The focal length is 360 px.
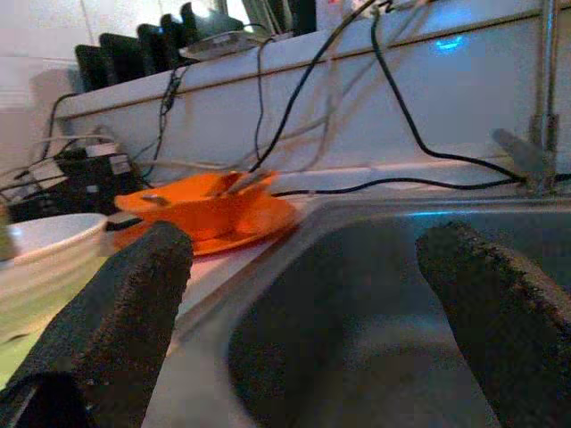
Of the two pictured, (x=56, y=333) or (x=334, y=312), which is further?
(x=334, y=312)

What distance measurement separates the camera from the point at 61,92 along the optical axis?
77.5 cm

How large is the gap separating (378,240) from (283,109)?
0.781 ft

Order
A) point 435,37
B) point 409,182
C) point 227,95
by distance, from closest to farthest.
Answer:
point 435,37, point 409,182, point 227,95

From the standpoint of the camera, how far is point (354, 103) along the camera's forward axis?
479 millimetres

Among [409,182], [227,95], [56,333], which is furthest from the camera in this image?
[227,95]

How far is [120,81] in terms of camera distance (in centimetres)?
71.1

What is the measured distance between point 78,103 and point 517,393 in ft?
2.770

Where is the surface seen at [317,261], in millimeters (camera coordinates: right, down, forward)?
(33, 52, 368)

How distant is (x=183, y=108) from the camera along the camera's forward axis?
609 mm

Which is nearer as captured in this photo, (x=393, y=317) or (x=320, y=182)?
(x=393, y=317)

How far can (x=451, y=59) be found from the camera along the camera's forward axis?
417mm

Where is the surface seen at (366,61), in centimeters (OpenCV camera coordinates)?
(10.4, -19.1, 45.2)

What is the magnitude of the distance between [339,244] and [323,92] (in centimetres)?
21.9

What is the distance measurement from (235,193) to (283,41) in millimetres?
254

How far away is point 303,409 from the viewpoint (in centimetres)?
32.2

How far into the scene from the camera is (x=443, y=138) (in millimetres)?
445

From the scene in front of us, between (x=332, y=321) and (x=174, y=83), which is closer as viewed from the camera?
(x=332, y=321)

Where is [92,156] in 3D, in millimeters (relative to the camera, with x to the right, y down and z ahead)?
(-349, -99, 645)

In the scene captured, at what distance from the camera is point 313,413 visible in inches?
13.00

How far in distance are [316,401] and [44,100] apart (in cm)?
79.0

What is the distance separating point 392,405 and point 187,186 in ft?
1.176

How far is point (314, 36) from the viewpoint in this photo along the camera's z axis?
0.471 metres
